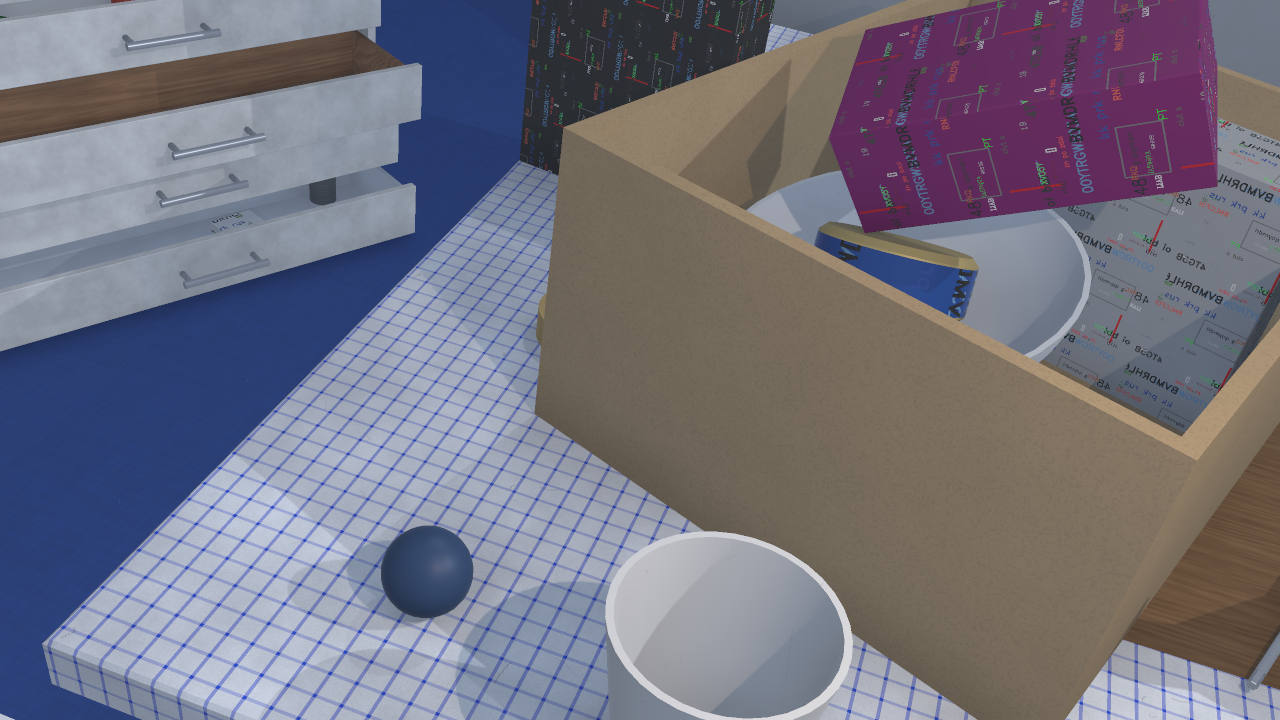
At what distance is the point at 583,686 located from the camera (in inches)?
20.17

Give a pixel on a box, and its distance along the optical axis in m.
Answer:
[1028, 109], 0.539 m

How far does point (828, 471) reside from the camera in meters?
0.526

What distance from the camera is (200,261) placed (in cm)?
171.4

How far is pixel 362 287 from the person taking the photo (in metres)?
1.835

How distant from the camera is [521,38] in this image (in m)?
2.684

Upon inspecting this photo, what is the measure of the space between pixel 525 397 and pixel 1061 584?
306 millimetres

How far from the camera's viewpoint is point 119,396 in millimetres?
1566

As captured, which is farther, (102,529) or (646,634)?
(102,529)

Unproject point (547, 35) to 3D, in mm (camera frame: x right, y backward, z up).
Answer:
(-63, -817, 219)

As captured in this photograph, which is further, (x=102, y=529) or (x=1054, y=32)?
(x=102, y=529)

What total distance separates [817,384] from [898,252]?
0.374ft

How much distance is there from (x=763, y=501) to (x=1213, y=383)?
0.301 m

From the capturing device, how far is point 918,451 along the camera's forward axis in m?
0.489

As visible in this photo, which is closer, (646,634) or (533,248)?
(646,634)

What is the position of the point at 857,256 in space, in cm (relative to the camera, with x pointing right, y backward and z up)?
(10.8, -59.9, 5.1)

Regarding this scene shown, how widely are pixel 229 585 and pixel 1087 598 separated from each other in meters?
0.359

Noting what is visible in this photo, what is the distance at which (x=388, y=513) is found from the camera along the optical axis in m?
0.579
